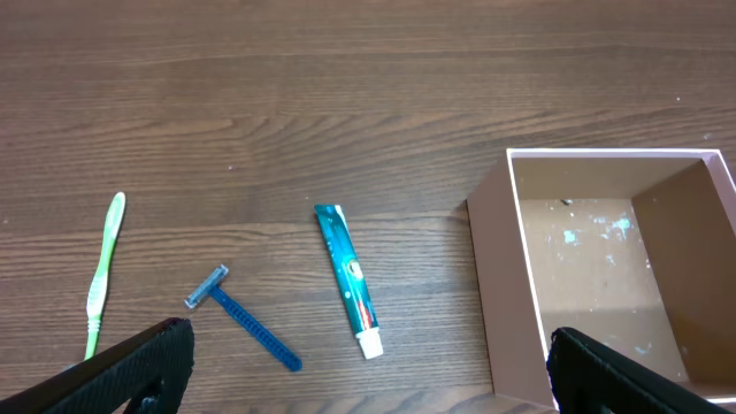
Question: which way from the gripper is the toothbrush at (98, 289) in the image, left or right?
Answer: left

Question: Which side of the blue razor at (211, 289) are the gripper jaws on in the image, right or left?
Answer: right

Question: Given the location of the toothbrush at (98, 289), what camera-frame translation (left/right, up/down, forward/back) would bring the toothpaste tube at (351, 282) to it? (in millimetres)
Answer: left by 223, then down by 7, then back by 2

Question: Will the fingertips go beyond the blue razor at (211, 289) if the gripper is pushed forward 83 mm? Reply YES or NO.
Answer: NO

